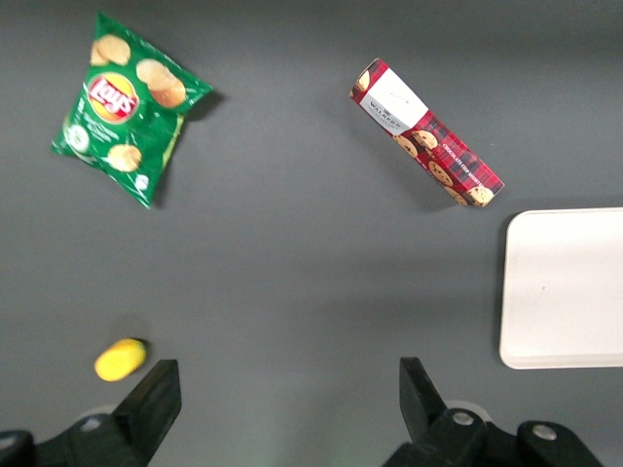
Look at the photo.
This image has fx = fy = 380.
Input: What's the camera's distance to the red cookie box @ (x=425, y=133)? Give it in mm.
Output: 475 millimeters
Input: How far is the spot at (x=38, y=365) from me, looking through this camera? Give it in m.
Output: 0.636 meters
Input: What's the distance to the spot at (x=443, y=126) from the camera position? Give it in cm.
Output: 47.4 centimeters
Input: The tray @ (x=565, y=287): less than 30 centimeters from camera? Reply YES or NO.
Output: NO
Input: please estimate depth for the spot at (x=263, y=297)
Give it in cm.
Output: 61.2 centimeters
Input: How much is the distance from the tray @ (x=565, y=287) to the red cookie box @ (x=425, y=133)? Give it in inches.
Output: 14.3 inches
